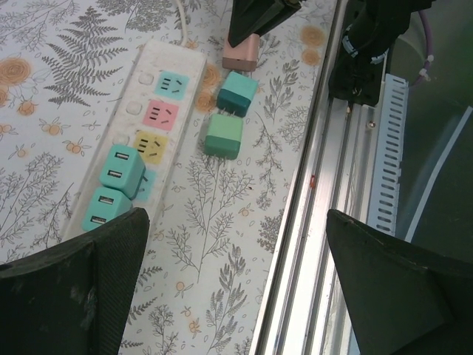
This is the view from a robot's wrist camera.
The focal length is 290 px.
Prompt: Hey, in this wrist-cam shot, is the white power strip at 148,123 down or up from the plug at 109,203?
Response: up

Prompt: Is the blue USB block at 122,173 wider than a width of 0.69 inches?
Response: Yep.

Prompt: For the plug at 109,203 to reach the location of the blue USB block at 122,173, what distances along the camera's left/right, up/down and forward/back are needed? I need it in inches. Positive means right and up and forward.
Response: (+0.3, +1.0, +0.3)

